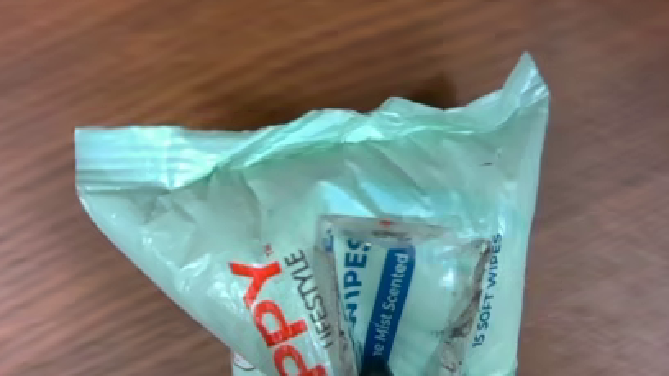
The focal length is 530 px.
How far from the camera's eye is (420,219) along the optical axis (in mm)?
90

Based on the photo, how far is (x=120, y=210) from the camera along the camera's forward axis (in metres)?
0.08

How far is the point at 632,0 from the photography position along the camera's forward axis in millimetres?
118

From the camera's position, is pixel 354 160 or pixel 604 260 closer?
pixel 354 160

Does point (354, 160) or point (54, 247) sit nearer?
point (354, 160)

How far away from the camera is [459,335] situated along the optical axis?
0.308 feet

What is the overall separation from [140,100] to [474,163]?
0.07m

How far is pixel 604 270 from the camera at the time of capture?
123mm

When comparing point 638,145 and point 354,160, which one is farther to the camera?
point 638,145

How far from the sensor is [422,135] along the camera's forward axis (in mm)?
96

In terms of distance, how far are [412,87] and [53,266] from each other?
8.4 centimetres

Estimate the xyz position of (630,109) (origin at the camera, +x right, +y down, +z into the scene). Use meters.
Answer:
(0.067, -0.018, 0.120)

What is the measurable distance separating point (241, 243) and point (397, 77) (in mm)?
56

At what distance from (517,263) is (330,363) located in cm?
4.2

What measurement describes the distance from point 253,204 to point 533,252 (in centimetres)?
7.1

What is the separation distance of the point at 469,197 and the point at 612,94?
5.3 centimetres

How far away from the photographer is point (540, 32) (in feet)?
0.38

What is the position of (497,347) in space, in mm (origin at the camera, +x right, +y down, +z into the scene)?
(30, 30, 99)

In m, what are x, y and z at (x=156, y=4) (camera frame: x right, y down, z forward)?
(-0.036, -0.037, 0.107)

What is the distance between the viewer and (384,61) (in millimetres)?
113

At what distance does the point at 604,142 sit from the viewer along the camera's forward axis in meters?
0.12
